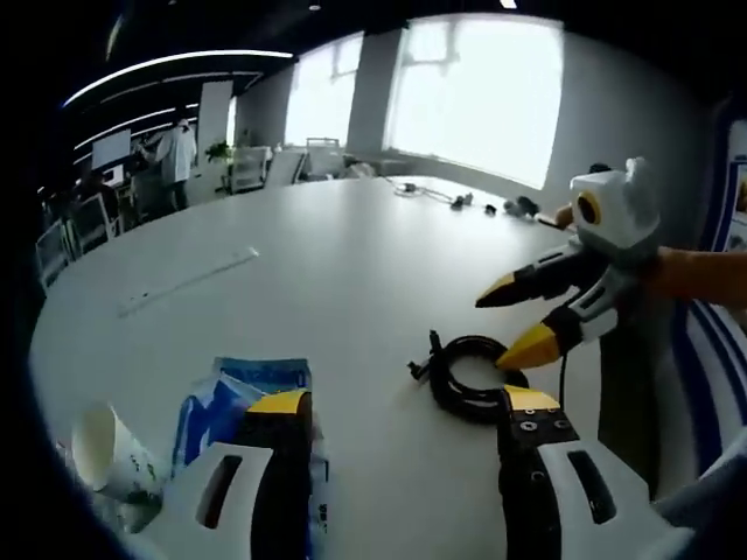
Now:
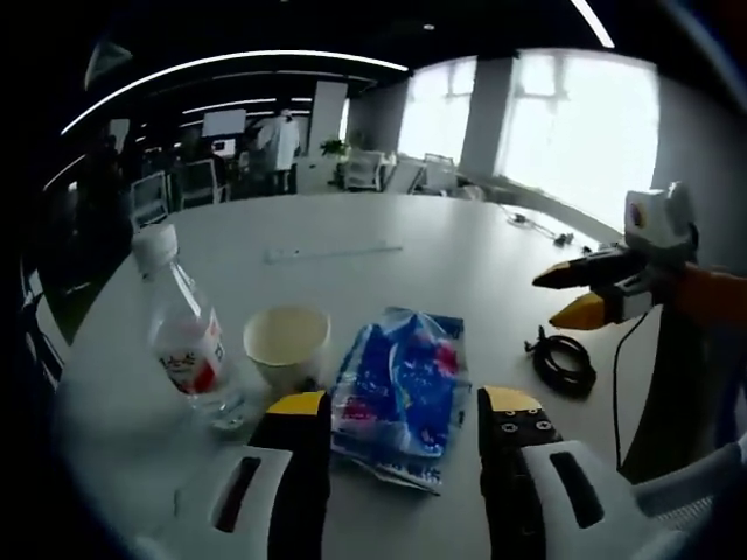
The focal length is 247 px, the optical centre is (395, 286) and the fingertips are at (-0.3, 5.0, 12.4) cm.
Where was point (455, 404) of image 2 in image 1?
[314, 493]
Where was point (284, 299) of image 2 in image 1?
[130, 363]
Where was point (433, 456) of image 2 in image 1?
out of view
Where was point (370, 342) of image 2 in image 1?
[191, 422]
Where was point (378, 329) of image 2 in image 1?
[197, 402]
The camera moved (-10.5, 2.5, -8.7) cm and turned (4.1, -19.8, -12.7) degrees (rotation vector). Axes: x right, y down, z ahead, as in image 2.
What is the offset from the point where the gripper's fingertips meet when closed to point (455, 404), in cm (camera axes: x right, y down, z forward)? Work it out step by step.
Match in image 1: (314, 493)
Lens distortion: too large to triangulate
Depth ~ 21.6 cm
Right of the camera ~ 5.9 cm
Down from the camera ~ 11.5 cm
From the fingertips = (right, down, depth) - fingertips = (5.9, 11.5, 21.6) - (-0.3, 5.0, 12.4) = (6.2, 6.5, 9.2) cm
Between the fingers? no
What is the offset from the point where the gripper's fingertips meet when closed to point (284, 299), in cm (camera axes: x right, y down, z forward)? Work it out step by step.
Match in image 1: (130, 363)
Lens distortion: too large to triangulate
Depth ~ 33.5 cm
Right of the camera ~ -16.3 cm
Down from the camera ~ 1.9 cm
From the fingertips = (right, down, depth) - fingertips = (-16.3, 1.9, 33.5) - (-0.3, 5.0, 12.4) = (-16.0, -3.1, 21.1) cm
Between the fingers? no
